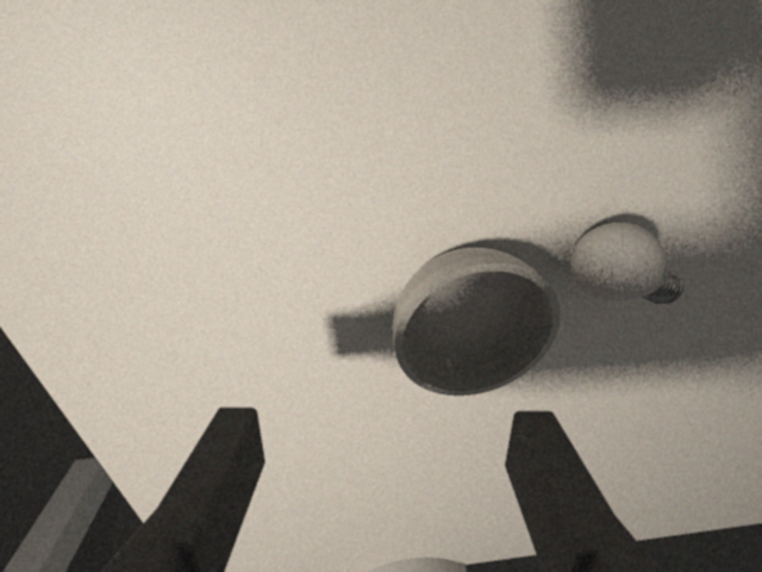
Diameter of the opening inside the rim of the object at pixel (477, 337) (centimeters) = 5
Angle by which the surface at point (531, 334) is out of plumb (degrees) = 7
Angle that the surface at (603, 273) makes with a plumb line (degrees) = 38
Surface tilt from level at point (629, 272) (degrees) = 26
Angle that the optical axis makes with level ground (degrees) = 58
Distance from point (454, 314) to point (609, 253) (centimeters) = 5
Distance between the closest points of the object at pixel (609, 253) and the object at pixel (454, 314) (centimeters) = 1
